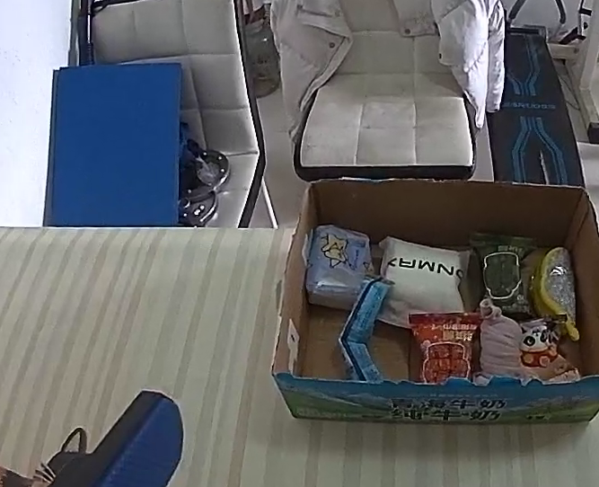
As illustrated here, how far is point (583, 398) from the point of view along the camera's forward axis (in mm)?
459

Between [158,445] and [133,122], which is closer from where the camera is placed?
[158,445]

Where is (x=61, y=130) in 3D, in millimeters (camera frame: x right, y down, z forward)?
(-532, -238, 1117)

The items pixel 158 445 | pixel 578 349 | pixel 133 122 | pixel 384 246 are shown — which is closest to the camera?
pixel 158 445

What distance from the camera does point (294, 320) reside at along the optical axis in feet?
1.903

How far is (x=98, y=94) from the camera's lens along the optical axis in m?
1.123

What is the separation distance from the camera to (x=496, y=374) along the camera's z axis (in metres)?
0.510

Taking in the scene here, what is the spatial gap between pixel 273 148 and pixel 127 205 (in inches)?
34.55

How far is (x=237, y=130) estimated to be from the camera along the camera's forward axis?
1275 mm

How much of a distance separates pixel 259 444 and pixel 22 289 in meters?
0.434

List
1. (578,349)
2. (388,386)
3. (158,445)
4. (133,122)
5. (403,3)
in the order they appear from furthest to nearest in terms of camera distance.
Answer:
(403,3), (133,122), (578,349), (388,386), (158,445)

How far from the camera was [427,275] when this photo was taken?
23.30 inches

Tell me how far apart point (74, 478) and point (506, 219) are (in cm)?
61.7

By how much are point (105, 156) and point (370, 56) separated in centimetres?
74.9

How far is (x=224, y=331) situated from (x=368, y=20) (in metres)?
1.027

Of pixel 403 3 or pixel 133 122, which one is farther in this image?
pixel 403 3

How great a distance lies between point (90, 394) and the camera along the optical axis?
2.046 feet

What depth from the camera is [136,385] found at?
62.4 cm

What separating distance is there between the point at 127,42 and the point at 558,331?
1.078 m

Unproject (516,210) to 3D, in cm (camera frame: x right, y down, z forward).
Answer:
(25.6, -3.9, 61.5)

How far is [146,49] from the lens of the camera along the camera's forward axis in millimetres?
1176

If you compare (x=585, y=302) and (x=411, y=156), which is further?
(x=411, y=156)

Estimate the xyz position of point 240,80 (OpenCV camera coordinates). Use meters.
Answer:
(-0.140, -0.359, 1.191)
